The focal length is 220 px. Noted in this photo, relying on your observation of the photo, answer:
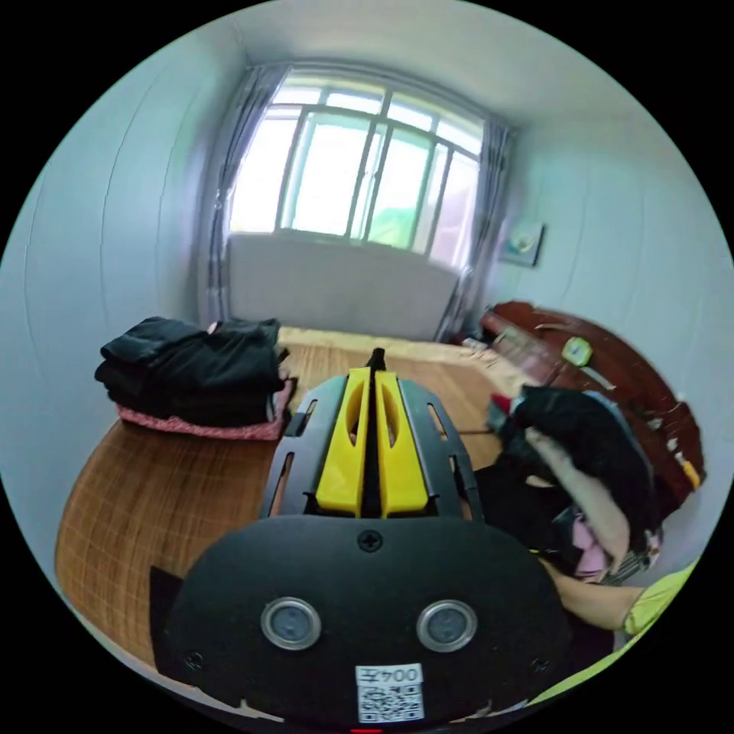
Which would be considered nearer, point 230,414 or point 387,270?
point 230,414

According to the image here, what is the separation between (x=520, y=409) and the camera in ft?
2.63

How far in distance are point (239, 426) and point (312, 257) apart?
1.87m

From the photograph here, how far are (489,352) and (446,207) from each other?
1.69 meters

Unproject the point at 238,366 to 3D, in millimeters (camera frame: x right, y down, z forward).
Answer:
(-391, -23, 580)

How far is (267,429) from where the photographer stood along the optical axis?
1.991 feet

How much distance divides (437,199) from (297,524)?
277.5 cm

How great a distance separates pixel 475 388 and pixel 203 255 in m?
2.66

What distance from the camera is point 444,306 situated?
245.9cm

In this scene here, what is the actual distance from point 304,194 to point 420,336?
2.05m

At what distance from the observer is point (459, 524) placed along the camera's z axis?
48 millimetres

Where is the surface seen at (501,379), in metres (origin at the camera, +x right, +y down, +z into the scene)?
(1.026, 0.042, 1.496)

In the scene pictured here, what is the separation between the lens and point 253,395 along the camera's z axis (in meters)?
0.55

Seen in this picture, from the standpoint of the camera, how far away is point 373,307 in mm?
2267

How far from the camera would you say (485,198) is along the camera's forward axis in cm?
176.0

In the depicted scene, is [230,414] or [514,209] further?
[514,209]

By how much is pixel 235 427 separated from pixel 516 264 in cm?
268.6

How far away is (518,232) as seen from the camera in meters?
1.71

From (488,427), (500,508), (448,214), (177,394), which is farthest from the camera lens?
(448,214)

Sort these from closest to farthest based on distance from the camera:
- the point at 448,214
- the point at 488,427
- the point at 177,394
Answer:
1. the point at 177,394
2. the point at 488,427
3. the point at 448,214

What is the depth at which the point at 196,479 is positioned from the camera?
0.46 meters

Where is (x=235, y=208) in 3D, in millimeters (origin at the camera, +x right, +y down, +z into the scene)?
(-1349, -1666, 1531)
